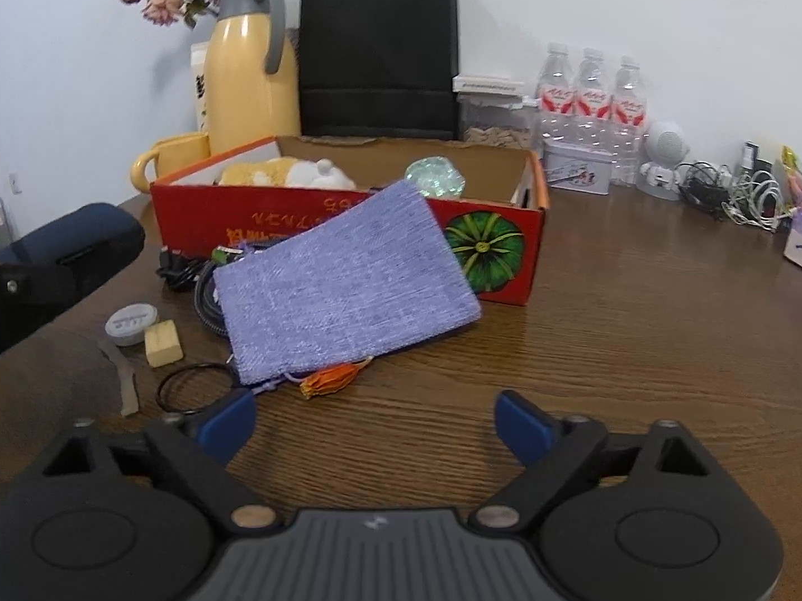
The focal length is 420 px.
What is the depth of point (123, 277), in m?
0.326
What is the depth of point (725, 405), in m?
0.178
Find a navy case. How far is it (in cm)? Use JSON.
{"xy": [86, 239], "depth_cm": 17.1}
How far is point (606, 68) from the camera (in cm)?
54.4
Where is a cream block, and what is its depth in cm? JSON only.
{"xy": [163, 343], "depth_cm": 22.6}
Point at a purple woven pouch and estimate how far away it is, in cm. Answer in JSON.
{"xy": [343, 284], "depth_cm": 23.6}
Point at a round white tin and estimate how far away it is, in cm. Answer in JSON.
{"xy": [131, 322], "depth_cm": 24.6}
